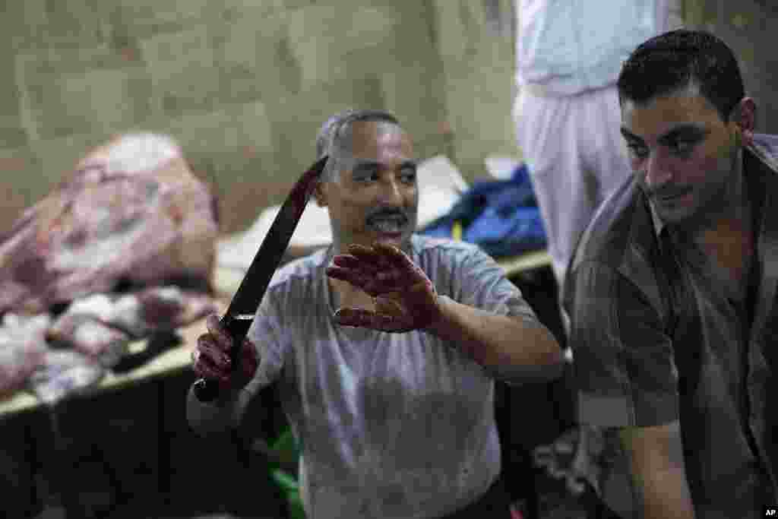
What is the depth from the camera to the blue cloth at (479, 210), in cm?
270.5
